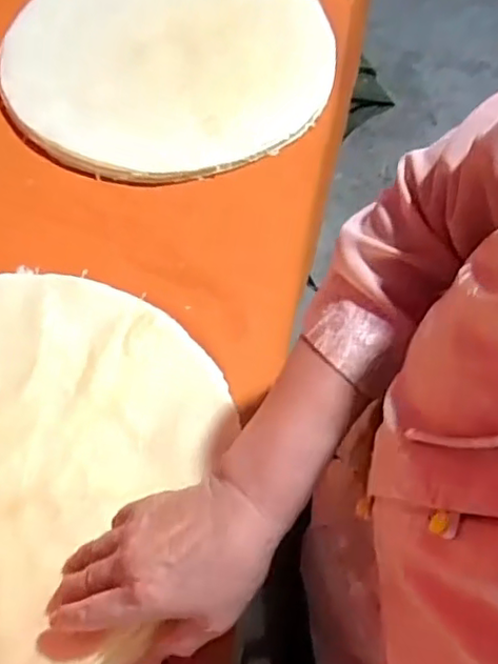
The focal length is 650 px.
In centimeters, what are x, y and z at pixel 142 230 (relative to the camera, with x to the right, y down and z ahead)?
(-10.5, -9.8, 64.5)

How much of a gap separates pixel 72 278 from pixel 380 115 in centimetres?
155.5

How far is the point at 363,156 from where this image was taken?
1.78 metres

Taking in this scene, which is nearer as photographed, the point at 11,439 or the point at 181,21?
the point at 11,439

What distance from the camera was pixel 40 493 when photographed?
1.604 ft

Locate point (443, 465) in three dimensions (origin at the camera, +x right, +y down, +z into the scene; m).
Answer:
(0.081, 0.056, 0.273)

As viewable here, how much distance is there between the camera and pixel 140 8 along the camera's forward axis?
0.78 metres

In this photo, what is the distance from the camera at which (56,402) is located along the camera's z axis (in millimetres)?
534

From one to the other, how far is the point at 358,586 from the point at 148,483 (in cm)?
18.5

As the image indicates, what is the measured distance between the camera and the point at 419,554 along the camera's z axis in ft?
0.87

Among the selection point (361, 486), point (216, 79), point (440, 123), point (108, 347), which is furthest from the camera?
point (440, 123)

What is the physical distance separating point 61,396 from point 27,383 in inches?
1.20

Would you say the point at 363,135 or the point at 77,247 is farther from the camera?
the point at 363,135

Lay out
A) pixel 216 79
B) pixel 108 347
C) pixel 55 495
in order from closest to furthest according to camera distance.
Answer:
pixel 55 495 → pixel 108 347 → pixel 216 79

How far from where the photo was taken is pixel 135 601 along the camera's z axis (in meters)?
0.36

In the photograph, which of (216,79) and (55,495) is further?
(216,79)

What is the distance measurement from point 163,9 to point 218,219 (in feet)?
0.97

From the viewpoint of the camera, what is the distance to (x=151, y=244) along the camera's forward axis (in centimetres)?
63.6

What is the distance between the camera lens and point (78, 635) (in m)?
0.38

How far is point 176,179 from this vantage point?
685 millimetres

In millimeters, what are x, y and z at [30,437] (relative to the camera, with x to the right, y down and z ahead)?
(-178, 86, 512)

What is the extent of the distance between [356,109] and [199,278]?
1459 millimetres

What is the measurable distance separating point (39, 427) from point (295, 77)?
19.25 inches
